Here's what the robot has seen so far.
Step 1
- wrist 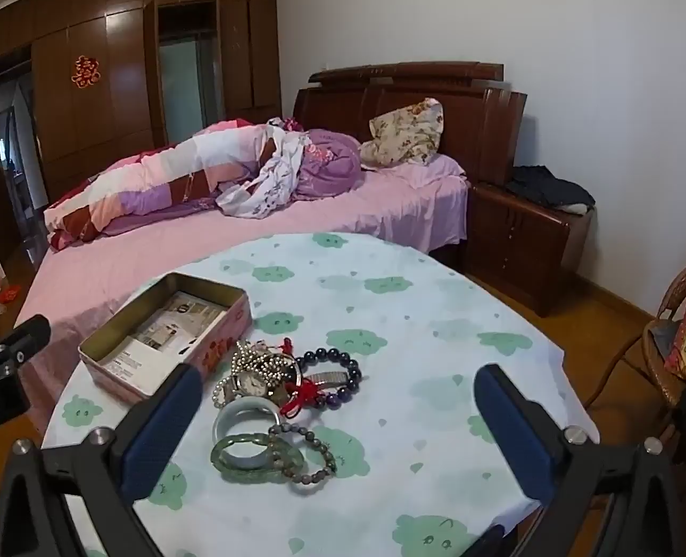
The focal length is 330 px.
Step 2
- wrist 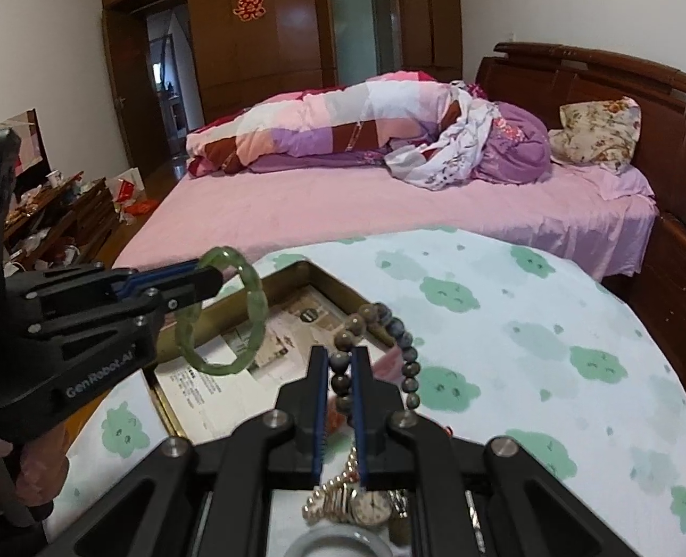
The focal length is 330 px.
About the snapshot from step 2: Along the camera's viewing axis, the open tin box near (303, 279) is 35.6 centimeters out.
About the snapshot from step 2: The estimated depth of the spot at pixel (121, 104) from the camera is 235.1 centimeters.
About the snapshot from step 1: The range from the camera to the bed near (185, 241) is 98.7 centimeters.
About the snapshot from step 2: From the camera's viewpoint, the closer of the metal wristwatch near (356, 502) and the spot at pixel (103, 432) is the metal wristwatch near (356, 502).
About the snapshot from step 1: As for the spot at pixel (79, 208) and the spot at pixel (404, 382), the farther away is the spot at pixel (79, 208).
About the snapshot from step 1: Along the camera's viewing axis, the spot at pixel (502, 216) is 130.4 centimeters out.
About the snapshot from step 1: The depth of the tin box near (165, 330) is 39.8 centimeters.
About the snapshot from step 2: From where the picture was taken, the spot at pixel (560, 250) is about 82.0 centimeters away.
